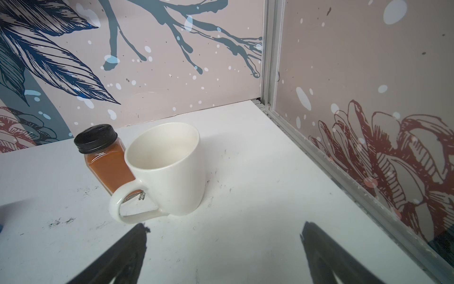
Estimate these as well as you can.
Query: Would pulling the brown jar to the left bring it closer to the centre of the photo?
A: no
B: yes
Result: A: no
Query: Is the pixel column number of the brown jar lower than that of the image's centre column?
A: yes
B: no
Result: A: yes
